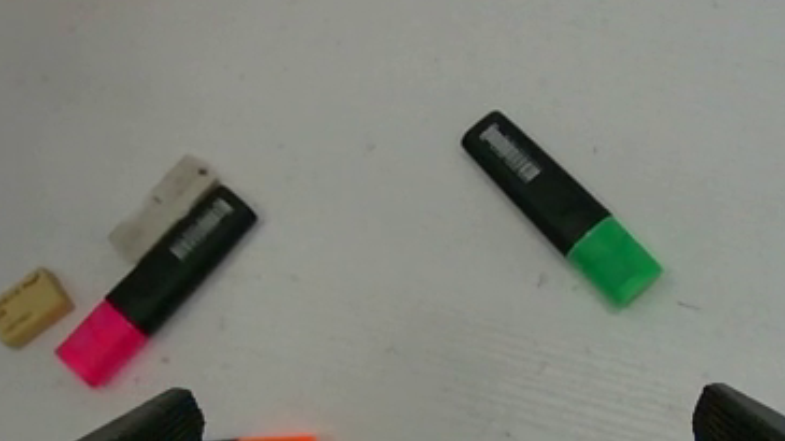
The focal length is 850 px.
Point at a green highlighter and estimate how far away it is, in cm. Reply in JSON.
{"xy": [566, 211], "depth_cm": 36.0}
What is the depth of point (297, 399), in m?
0.365
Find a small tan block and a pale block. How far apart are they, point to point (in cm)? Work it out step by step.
Small tan block: at (29, 306), depth ≈ 37.7 cm
Pale block: at (160, 203), depth ≈ 38.5 cm
Gap across the image ≈ 7.3 cm
Depth gap = 38.5 - 37.7 = 0.8 cm
Distance = √(gap across the image² + depth gap²) = √(7.3² + 0.8²) = 7.3 cm
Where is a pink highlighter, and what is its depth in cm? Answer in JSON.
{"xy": [158, 289], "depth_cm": 37.0}
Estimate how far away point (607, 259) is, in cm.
35.3
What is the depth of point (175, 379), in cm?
37.3
